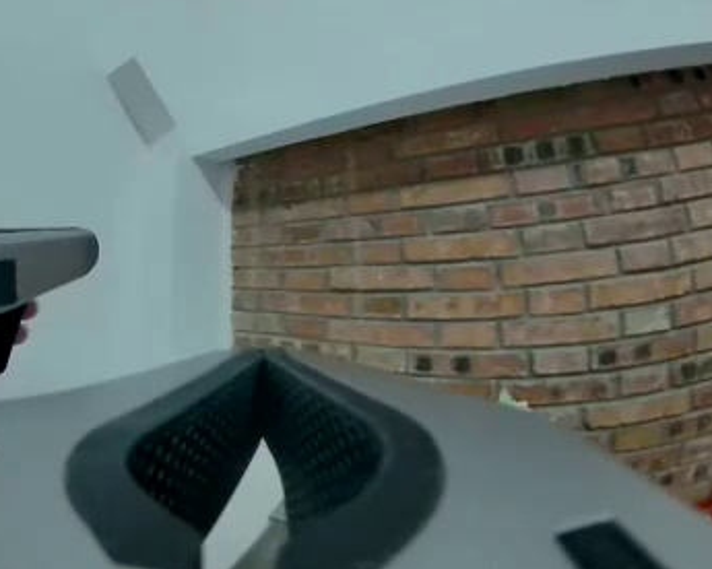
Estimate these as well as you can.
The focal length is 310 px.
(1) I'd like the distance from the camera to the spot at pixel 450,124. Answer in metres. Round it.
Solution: Around 0.65 m.
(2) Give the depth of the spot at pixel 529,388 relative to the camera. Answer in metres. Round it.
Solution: 0.64 m or so.
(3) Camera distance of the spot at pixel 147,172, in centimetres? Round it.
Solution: Close to 69 cm.
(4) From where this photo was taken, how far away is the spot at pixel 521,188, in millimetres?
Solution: Around 621 mm.
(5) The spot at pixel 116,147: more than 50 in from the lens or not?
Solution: no
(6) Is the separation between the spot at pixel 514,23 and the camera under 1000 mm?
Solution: yes
